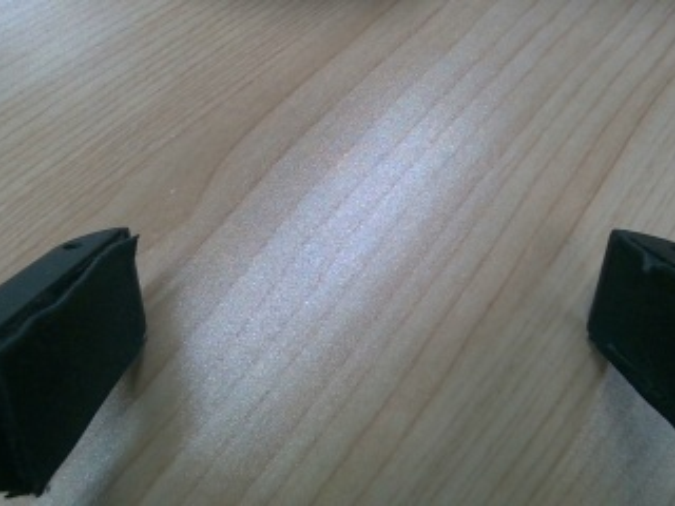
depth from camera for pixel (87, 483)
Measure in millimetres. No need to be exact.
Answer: 85 millimeters
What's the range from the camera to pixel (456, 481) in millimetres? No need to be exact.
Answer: 86 millimeters
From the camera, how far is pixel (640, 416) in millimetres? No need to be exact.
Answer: 91 millimeters
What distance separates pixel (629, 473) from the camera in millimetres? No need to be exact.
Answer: 87 millimeters
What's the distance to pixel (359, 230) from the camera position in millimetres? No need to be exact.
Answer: 106 millimeters
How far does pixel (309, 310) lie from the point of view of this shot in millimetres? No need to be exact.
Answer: 98 millimeters
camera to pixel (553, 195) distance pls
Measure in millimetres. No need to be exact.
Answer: 110 millimeters
